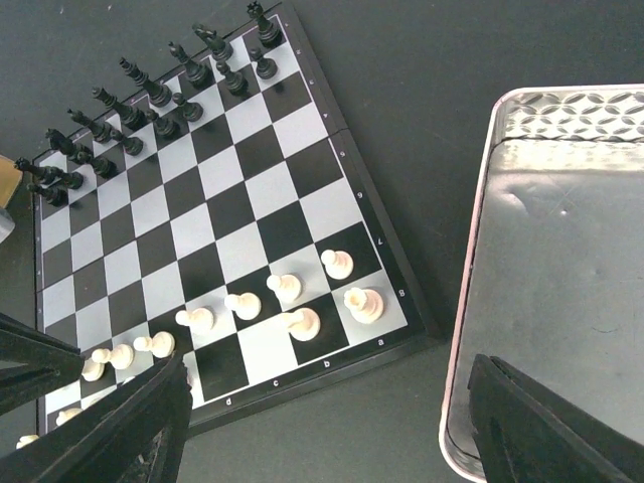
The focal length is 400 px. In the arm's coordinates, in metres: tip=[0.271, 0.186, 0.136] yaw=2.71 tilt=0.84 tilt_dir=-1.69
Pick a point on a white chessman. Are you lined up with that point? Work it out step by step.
White chessman: pixel (159, 344)
Spot straight below the gripper: (406, 380)
Error right in the image ≈ -0.145 m
Error up in the image ≈ 0.020 m
Image right, in the arm's axes = (cos(yaw), sin(yaw)) = (cos(2.71), sin(2.71)) = (-0.908, 0.418)
Image up, in the arm's axes = (-sin(yaw), cos(yaw)) = (-0.418, -0.908)
Move = error right · image right + error up · image up = -0.145 · (-0.908, 0.418) + 0.020 · (-0.418, -0.908) = (0.123, -0.079) m
Target = tip + move = (0.271, 0.186) + (0.123, -0.079) = (0.394, 0.107) m
Distance to move = √(0.123² + (-0.079)²) = 0.146 m
Lined up (within 0.02 m)? 0.146 ≥ 0.02, so no
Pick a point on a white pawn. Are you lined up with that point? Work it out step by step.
White pawn: pixel (338, 262)
Spot straight below the gripper: (406, 380)
Error right in the image ≈ -0.027 m
Error up in the image ≈ 0.059 m
Image right, in the arm's axes = (cos(yaw), sin(yaw)) = (cos(2.71), sin(2.71)) = (-0.908, 0.418)
Image up, in the arm's axes = (-sin(yaw), cos(yaw)) = (-0.418, -0.908)
Move = error right · image right + error up · image up = -0.027 · (-0.908, 0.418) + 0.059 · (-0.418, -0.908) = (0.000, -0.065) m
Target = tip + move = (0.271, 0.186) + (0.000, -0.065) = (0.271, 0.121) m
Distance to move = √(0.000² + (-0.065)²) = 0.065 m
Lined up (within 0.02 m)? 0.065 ≥ 0.02, so no
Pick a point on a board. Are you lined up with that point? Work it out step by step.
Board: pixel (263, 186)
Spot straight below the gripper: (406, 380)
Error right in the image ≈ -0.082 m
Error up in the image ≈ 0.121 m
Image right, in the arm's axes = (cos(yaw), sin(yaw)) = (cos(2.71), sin(2.71)) = (-0.908, 0.418)
Image up, in the arm's axes = (-sin(yaw), cos(yaw)) = (-0.418, -0.908)
Move = error right · image right + error up · image up = -0.082 · (-0.908, 0.418) + 0.121 · (-0.418, -0.908) = (0.024, -0.144) m
Target = tip + move = (0.271, 0.186) + (0.024, -0.144) = (0.295, 0.042) m
Distance to move = √(0.024² + (-0.144)²) = 0.146 m
Lined up (within 0.02 m)? 0.146 ≥ 0.02, so no
